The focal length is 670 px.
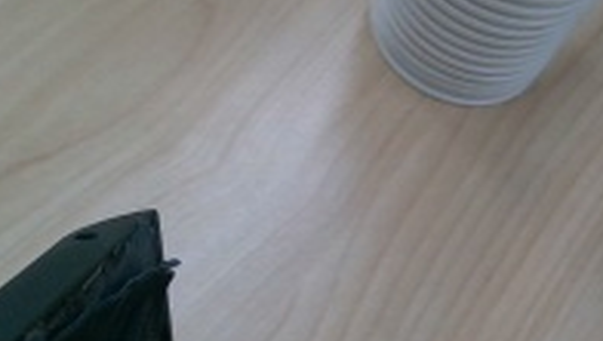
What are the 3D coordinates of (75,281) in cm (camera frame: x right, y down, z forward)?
(-2.4, 1.2, 7.3)

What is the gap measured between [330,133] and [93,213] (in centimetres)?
8.2

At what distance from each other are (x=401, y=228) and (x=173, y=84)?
0.305 ft

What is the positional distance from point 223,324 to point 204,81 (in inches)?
3.41

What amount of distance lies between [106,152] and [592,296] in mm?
172

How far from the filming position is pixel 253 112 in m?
0.240

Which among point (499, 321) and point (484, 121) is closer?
point (499, 321)

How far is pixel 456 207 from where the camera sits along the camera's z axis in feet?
0.761

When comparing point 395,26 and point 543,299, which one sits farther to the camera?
point 395,26

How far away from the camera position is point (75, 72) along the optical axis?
0.239m

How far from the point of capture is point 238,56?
24.9 cm

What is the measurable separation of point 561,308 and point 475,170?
2.29 inches

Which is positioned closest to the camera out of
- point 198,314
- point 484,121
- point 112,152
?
point 198,314

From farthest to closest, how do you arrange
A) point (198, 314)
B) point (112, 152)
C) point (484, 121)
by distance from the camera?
point (484, 121), point (112, 152), point (198, 314)

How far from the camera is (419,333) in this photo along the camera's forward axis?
211 millimetres

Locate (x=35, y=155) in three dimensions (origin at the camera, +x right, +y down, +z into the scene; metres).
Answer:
(-0.083, -0.004, 0.225)

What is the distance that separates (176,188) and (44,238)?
0.042m

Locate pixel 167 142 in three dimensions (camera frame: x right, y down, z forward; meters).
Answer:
(-0.043, -0.009, 0.232)

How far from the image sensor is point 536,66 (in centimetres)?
24.1

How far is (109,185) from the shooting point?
22.3 cm

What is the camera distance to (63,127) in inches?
9.06

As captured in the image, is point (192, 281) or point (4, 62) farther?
point (4, 62)

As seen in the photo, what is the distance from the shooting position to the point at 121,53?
0.802 ft
